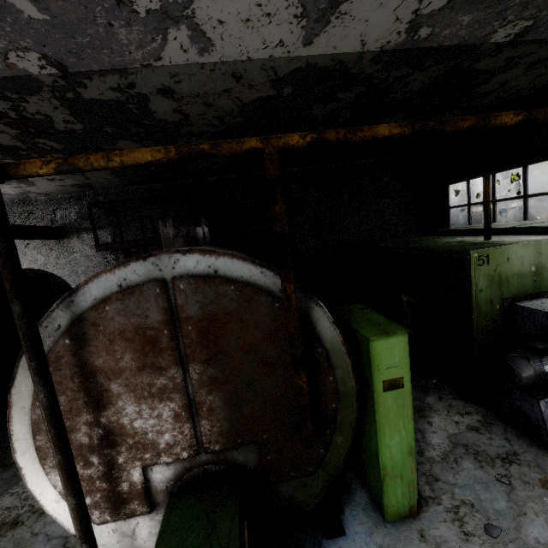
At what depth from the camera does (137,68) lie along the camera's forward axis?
4.80 metres

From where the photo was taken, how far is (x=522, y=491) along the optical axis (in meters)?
3.59

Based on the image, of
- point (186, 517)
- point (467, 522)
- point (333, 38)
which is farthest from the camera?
point (333, 38)

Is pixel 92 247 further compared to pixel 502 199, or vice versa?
pixel 92 247

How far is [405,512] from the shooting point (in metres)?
3.46

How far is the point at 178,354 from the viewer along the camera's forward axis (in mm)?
2783

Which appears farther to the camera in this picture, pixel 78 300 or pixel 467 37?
pixel 467 37

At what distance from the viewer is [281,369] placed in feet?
9.65

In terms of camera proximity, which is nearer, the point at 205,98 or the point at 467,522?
the point at 467,522

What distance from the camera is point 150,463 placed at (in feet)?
9.50

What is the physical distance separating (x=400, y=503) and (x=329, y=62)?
7.31m

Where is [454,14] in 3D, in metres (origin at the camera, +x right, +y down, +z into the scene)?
(2.99, -4.29, 4.54)

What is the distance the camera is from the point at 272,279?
2846 millimetres

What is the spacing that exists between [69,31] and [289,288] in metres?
4.81

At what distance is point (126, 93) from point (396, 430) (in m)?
7.39

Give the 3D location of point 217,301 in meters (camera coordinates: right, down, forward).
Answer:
(-0.57, 0.28, 2.76)

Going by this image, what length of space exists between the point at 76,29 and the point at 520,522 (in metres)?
8.53

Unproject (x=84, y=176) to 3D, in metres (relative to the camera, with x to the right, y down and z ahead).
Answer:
(-7.36, -3.77, 10.63)

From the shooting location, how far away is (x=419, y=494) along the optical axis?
3742mm

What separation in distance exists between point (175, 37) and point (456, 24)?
4800mm

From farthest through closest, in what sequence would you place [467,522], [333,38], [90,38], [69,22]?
1. [333,38]
2. [90,38]
3. [69,22]
4. [467,522]

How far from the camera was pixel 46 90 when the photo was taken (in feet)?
16.6

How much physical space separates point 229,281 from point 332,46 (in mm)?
4929
